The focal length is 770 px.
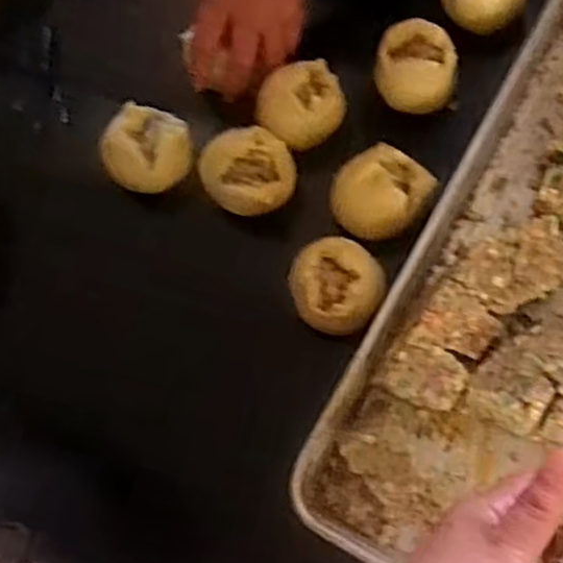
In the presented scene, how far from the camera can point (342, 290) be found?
1.967 feet

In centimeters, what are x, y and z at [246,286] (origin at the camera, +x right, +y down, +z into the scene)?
(-4.0, 0.6, 91.4)

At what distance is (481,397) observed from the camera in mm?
549

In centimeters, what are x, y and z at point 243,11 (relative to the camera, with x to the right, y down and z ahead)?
(-3.2, -23.3, 67.1)

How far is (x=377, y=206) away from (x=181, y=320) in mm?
347

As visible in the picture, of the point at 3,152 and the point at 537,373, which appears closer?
the point at 537,373

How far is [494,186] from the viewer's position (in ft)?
2.140

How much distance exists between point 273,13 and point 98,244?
1.004ft

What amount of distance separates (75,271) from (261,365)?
0.246 m

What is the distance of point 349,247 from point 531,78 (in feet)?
0.787

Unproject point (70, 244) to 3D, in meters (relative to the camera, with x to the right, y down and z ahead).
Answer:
(-0.213, -0.037, 0.804)

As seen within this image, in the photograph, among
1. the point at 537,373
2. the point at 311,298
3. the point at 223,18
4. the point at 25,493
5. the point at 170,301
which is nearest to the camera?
the point at 537,373

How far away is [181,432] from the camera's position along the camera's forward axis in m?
0.893

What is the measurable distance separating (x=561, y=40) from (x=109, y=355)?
0.559m

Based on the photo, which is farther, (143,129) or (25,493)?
(25,493)

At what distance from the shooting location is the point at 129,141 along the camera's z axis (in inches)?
26.83

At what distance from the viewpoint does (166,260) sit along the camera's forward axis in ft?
2.856

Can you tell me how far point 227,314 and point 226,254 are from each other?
70mm

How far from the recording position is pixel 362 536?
0.563 meters

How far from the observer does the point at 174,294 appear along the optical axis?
2.895 ft

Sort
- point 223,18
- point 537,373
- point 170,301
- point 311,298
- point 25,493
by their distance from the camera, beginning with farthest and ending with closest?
point 170,301, point 25,493, point 223,18, point 311,298, point 537,373

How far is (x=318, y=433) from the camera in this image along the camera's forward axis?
0.572 meters

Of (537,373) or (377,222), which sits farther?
(377,222)
